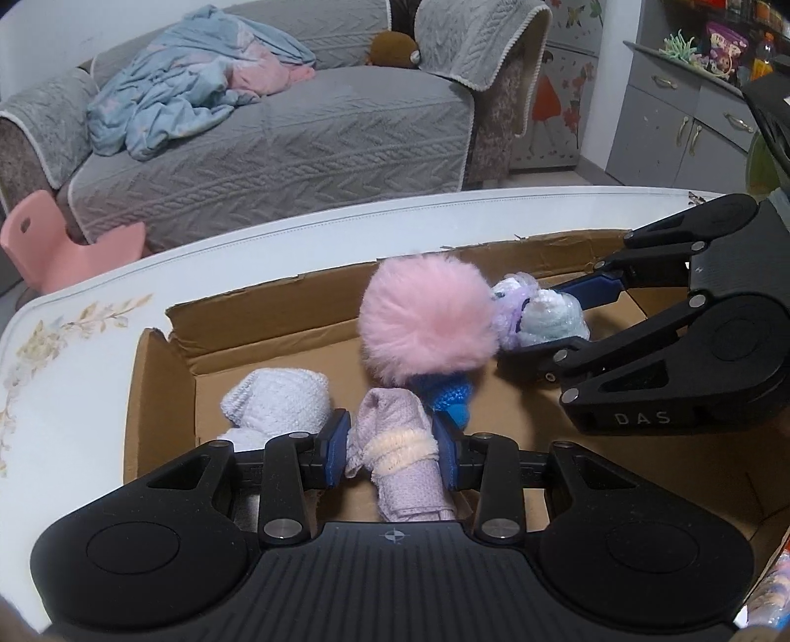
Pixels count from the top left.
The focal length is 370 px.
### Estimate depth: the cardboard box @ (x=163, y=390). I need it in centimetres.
15.6 cm

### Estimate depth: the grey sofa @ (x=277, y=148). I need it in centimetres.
80.2 cm

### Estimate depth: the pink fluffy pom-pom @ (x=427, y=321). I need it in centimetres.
15.6 cm

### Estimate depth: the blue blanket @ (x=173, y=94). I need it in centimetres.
69.3 cm

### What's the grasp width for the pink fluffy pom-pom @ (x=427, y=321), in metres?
0.063 m

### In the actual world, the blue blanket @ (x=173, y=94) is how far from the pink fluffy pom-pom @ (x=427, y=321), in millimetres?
1025 mm

